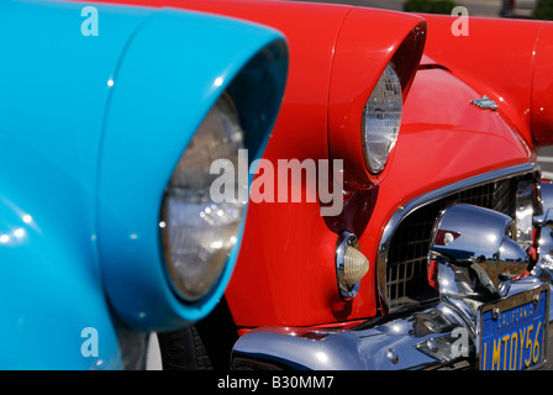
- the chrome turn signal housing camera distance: 1.7 meters.
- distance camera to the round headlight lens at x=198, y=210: 1.2 meters.
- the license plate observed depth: 1.9 meters.
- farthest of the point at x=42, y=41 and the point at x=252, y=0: The point at x=252, y=0.
